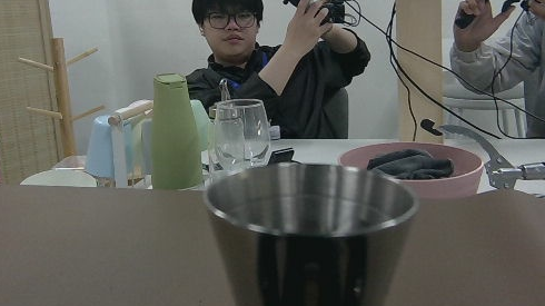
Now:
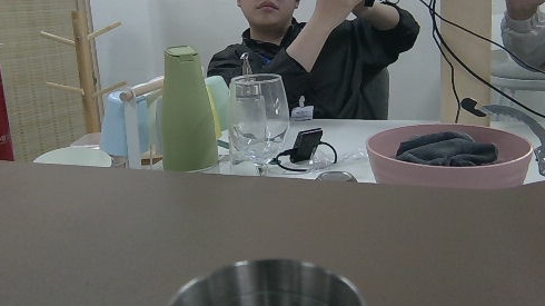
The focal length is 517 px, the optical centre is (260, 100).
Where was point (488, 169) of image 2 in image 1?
[446, 182]
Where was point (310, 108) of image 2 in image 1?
[277, 128]
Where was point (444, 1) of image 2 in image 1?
[399, 30]
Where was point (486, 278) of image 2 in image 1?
[453, 270]
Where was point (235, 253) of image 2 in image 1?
hidden
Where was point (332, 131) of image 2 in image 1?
[302, 150]
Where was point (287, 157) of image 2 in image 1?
hidden
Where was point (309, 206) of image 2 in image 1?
hidden
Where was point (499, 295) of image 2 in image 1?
[464, 282]
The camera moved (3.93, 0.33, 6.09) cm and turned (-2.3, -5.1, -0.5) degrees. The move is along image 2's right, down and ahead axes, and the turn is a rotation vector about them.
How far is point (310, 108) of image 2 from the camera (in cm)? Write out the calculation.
Match in image 1: (277, 128)
Lens distortion: small
Without the rotation = (277, 128) rotated by (2.3, 5.1, 0.5) degrees = (323, 108)
Disparity in x = 323 − 310 = 13 px
Pixels from centre = 323 − 260 = 63 px
Depth = (focal length × move right − pixels from centre × move ahead) / disparity = (517 × 3.93 − 63 × 6.09) / 13 = (2031.81 − 383.67) / 13 = 1648.14 / 13 = 126.8 cm
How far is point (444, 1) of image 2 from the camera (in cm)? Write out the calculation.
Match in image 1: (399, 30)
Lens distortion: small
Without the rotation = (399, 30) rotated by (2.3, 5.1, 0.5) degrees = (451, 8)
Disparity in x = 451 − 444 = 7 px, too small to triangulate
Depth ≈ 101.4 cm
